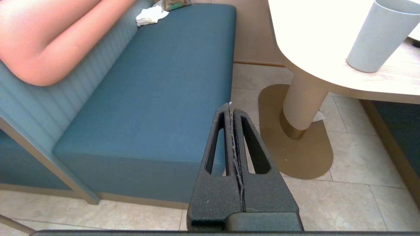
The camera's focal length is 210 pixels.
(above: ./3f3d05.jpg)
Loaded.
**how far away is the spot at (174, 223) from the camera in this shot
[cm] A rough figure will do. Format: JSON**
{"value_cm": 90}

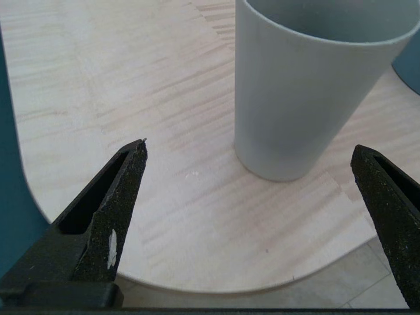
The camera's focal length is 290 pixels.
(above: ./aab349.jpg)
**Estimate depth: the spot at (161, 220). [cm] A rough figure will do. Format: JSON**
{"value_cm": 18}

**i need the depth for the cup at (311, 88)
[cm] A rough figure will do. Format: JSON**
{"value_cm": 12}

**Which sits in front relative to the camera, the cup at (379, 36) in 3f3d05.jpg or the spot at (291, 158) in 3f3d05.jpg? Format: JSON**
{"value": "cup at (379, 36) in 3f3d05.jpg"}

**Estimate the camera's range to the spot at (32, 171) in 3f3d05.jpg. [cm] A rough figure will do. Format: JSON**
{"value_cm": 65}

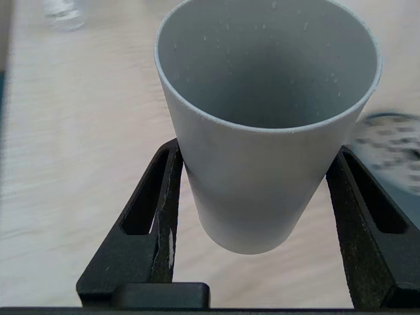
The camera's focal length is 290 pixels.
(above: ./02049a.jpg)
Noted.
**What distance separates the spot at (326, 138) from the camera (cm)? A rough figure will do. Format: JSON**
{"value_cm": 8}

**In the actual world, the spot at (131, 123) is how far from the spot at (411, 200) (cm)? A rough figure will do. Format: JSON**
{"value_cm": 33}

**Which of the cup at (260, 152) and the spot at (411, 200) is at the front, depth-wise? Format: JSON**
{"value": "cup at (260, 152)"}

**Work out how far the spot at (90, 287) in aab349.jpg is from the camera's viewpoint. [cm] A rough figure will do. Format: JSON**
{"value_cm": 7}

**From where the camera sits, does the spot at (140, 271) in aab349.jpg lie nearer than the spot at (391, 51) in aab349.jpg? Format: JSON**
{"value": false}

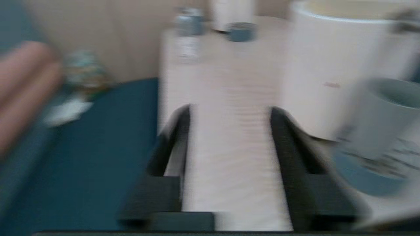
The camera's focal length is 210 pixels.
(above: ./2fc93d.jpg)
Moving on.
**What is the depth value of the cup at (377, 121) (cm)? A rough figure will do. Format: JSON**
{"value_cm": 32}

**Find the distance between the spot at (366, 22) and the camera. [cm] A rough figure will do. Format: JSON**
{"value_cm": 31}

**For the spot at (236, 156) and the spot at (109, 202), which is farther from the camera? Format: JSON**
{"value": "spot at (109, 202)"}

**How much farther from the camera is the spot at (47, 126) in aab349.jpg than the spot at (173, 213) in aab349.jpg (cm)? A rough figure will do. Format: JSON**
{"value_cm": 4}

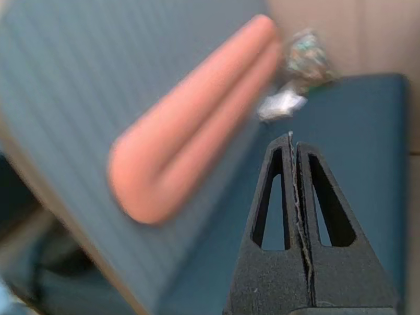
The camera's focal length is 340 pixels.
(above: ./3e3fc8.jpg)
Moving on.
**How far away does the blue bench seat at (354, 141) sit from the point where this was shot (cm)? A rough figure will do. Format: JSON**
{"value_cm": 103}

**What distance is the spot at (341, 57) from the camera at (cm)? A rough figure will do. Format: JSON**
{"value_cm": 145}

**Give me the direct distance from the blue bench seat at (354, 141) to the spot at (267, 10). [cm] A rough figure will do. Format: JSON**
{"value_cm": 71}

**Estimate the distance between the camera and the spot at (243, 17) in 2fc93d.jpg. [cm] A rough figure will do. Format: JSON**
{"value_cm": 99}

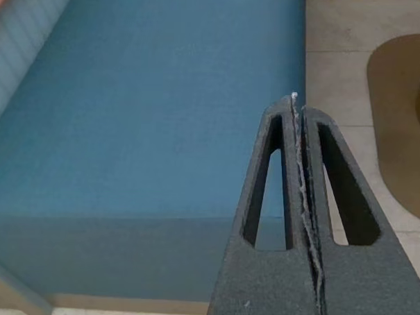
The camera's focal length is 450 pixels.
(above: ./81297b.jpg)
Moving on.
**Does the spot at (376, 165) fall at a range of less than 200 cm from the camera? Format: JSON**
{"value": true}

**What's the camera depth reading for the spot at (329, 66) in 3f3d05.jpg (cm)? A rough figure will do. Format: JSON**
{"value_cm": 42}

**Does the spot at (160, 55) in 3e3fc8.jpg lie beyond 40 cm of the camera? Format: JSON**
{"value": true}

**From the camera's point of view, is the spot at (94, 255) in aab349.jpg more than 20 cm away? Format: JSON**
{"value": false}

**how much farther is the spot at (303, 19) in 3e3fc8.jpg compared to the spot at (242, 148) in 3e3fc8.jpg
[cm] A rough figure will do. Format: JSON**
{"value_cm": 29}

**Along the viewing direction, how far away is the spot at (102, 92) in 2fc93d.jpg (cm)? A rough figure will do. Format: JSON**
{"value_cm": 124}

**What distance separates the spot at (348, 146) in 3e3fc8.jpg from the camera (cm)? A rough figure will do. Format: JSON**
{"value_cm": 101}

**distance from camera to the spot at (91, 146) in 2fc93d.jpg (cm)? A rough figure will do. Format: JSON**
{"value_cm": 90}

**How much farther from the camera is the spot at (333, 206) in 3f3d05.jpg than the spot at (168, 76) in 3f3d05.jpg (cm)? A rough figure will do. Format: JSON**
{"value_cm": 18}

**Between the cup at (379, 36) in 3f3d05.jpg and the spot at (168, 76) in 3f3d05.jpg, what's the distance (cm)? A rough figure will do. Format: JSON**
{"value_cm": 64}

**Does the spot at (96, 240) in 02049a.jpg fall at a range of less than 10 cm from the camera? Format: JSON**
{"value": false}

